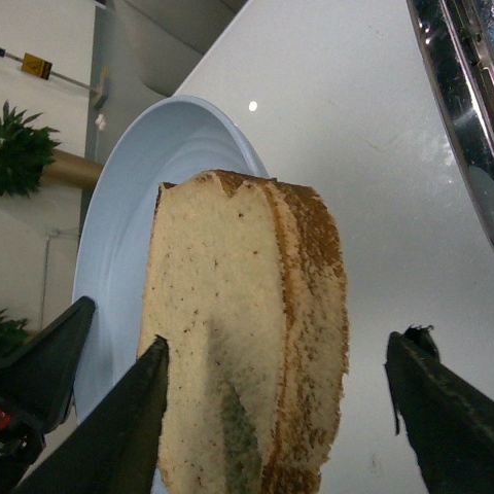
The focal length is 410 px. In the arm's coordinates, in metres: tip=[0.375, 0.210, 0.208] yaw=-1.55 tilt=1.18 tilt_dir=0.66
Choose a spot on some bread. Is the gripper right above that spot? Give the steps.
Bread: pixel (245, 300)
Where the gripper would land: (257, 343)
Error right in the image ≈ 0.000 m
Error up in the image ≈ 0.011 m
Image right, in the arm's axes = (cos(yaw), sin(yaw)) = (cos(-1.55), sin(-1.55)) = (0.021, -1.000)
Image up, in the arm's axes = (-sin(yaw), cos(yaw)) = (1.000, 0.021)
Move = error right × image right + error up × image up = 0.000 × (0.021, -1.000) + 0.011 × (1.000, 0.021) = (0.011, 0.000) m
New position = tip + move = (0.375, 0.210) + (0.011, 0.000) = (0.386, 0.210) m
Distance to move = √(0.011² + 0.000²) = 0.011 m
Lined up (within 0.02 m)? 0.011 < 0.02, so yes
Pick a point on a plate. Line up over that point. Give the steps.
Plate: pixel (117, 238)
Where the gripper would land: (257, 343)
Error right in the image ≈ -0.168 m
Error up in the image ≈ 0.080 m
Image right, in the arm's axes = (cos(yaw), sin(yaw)) = (cos(-1.55), sin(-1.55)) = (0.021, -1.000)
Image up, in the arm's axes = (-sin(yaw), cos(yaw)) = (1.000, 0.021)
Move = error right × image right + error up × image up = -0.168 × (0.021, -1.000) + 0.080 × (1.000, 0.021) = (0.076, 0.170) m
New position = tip + move = (0.375, 0.210) + (0.076, 0.170) = (0.451, 0.380) m
Distance to move = √(0.076² + 0.170²) = 0.186 m
Lined up before the move (within 0.02 m)? 0.186 ≥ 0.02, so no
